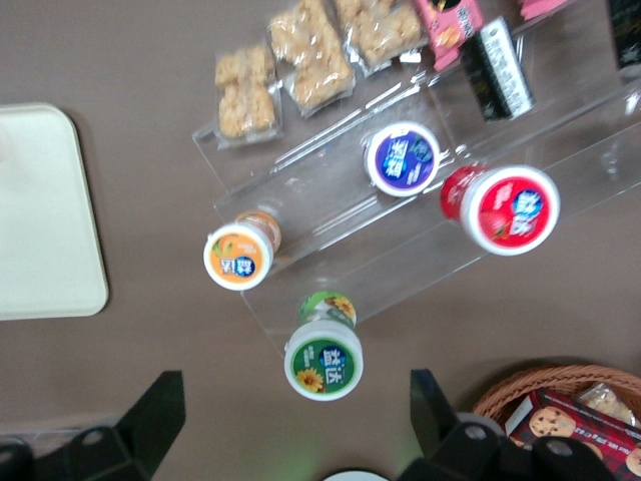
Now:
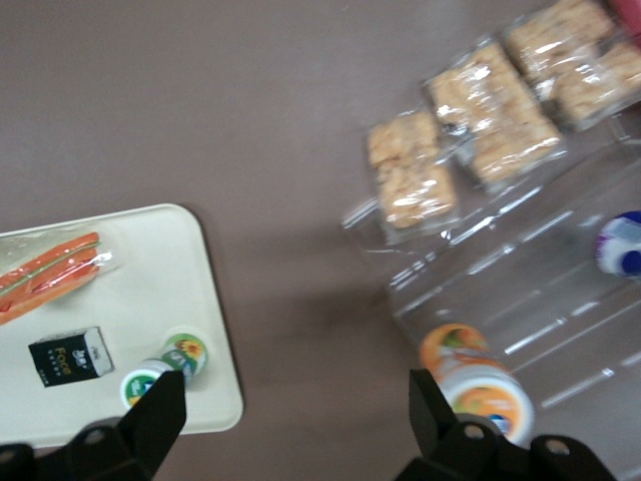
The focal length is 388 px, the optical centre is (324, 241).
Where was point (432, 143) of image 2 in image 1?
[261, 71]
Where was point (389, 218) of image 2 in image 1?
[221, 128]
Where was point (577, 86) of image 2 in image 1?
[369, 34]
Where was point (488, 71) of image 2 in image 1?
[307, 15]
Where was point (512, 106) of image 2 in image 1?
[322, 45]
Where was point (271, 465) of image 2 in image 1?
[133, 351]
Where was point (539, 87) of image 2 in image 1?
[347, 33]
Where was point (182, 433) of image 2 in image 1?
[53, 316]
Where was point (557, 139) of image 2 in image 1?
[346, 74]
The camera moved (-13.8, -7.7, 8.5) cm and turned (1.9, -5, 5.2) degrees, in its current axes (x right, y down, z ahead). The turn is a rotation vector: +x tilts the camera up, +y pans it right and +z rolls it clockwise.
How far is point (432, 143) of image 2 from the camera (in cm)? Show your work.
Match in image 1: (261, 71)
Lens distortion: small
Without the rotation = (261, 71) rotated by (-1.9, 5, -5.2) degrees = (282, 93)
Shift in x = 282 - 432 = -150 px
Pixels from centre = 282 - 324 = -42 px
Depth = (focal length · move right - pixels from centre · move ahead) / shift = (388 · (-13.8) - (-42) · 8.5) / (-150) = (-5354.4 - (-357)) / (-150) = -4997.4 / (-150) = 33.3 cm
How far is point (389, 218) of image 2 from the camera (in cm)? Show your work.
Match in image 1: (221, 128)
Lens distortion: small
Without the rotation = (221, 128) rotated by (-1.9, 5, -5.2) degrees = (248, 152)
Shift in x = 248 - 389 = -141 px
Pixels from centre = 248 - 324 = -76 px
Depth = (focal length · move right - pixels from centre · move ahead) / shift = (388 · (-13.8) - (-76) · 8.5) / (-141) = (-5354.4 - (-646)) / (-141) = -4708.4 / (-141) = 33.4 cm
